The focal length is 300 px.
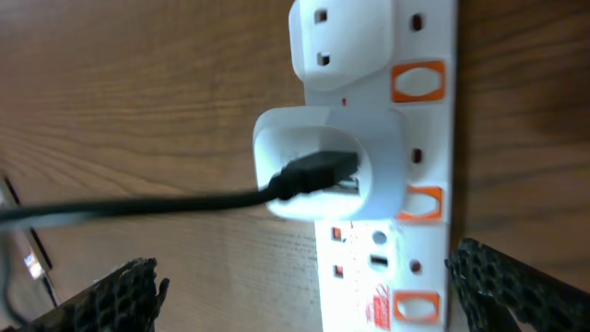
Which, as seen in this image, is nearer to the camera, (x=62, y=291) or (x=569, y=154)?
(x=569, y=154)

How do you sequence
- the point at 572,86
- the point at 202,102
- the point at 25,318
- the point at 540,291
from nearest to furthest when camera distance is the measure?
the point at 540,291, the point at 572,86, the point at 202,102, the point at 25,318

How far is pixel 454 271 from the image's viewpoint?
3.66 inches

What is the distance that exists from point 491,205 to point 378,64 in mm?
89

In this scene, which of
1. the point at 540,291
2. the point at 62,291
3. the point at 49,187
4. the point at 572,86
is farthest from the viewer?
the point at 62,291

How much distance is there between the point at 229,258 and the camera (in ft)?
0.806

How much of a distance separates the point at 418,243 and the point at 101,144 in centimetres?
30.3

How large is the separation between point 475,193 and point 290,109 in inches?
3.98

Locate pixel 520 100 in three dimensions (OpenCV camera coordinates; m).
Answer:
(0.100, -0.028, 0.130)

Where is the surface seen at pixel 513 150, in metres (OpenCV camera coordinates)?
(0.102, -0.006, 0.136)

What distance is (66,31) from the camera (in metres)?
0.283

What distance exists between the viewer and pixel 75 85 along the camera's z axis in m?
0.298

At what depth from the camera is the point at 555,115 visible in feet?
0.412

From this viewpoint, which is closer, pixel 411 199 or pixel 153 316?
pixel 153 316

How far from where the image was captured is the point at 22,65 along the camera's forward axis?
1.122 feet

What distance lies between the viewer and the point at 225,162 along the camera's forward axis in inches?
8.75

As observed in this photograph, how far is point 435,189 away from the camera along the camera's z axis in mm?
136

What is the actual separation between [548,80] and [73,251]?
20.04 inches

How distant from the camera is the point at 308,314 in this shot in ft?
0.714

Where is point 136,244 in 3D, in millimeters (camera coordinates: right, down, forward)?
(-163, 84, 313)

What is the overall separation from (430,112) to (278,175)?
0.079 metres

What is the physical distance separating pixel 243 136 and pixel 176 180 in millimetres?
87

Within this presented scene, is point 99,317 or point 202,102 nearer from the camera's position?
point 99,317
